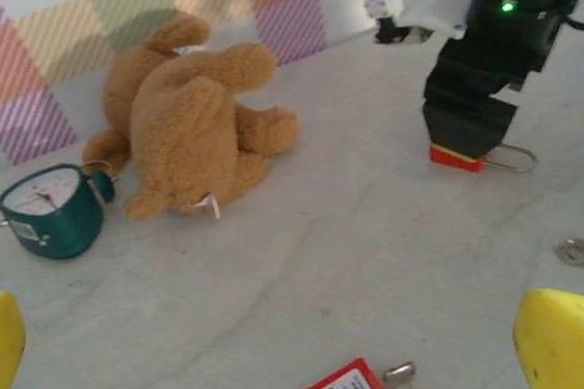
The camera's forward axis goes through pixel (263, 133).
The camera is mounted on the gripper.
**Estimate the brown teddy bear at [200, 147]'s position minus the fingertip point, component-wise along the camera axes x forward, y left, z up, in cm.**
(32.6, 5.5, 2.3)

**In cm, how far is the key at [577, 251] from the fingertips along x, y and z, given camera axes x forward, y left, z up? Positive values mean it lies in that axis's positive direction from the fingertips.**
(25.9, -22.6, -5.0)

